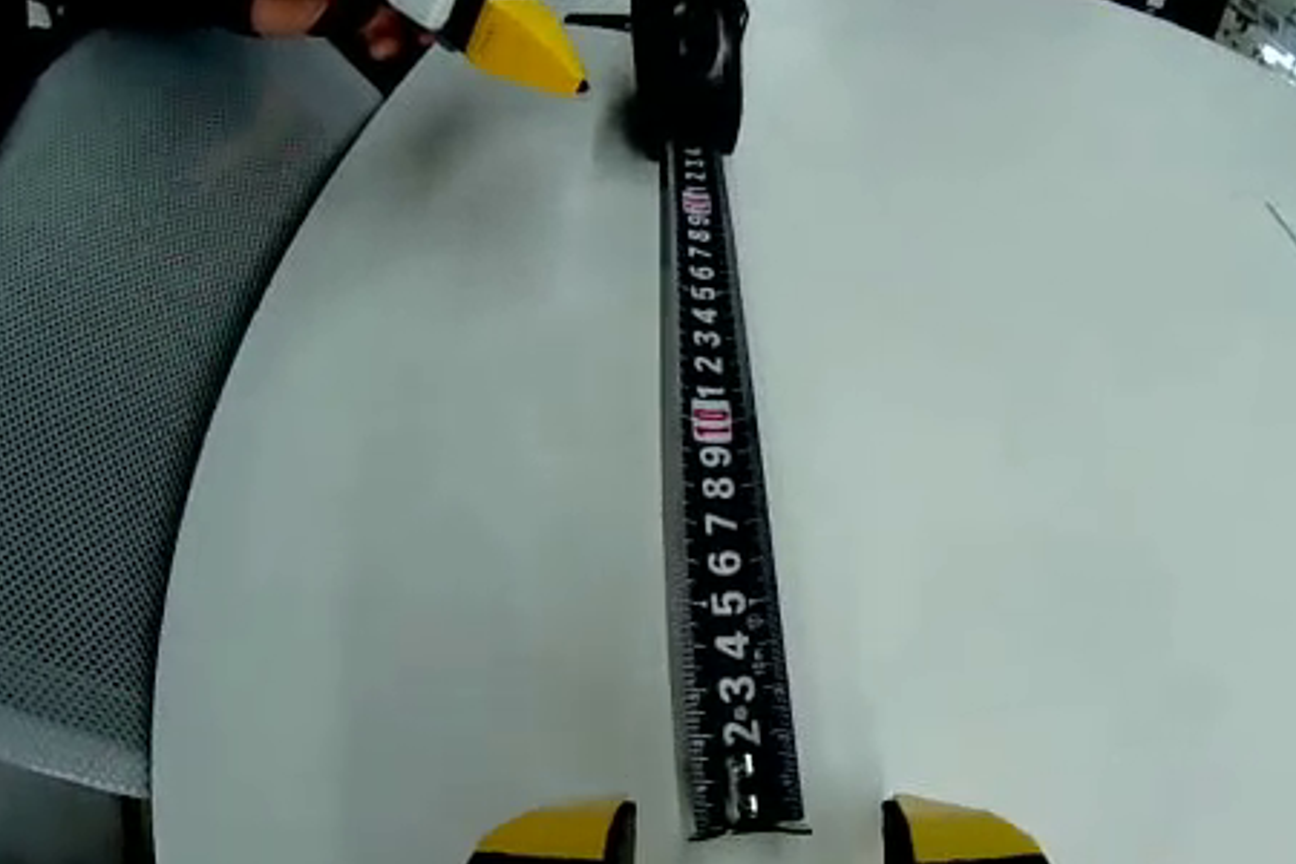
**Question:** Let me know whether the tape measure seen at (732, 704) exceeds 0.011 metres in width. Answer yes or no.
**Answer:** yes

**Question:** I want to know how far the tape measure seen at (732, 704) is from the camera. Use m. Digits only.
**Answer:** 0.125

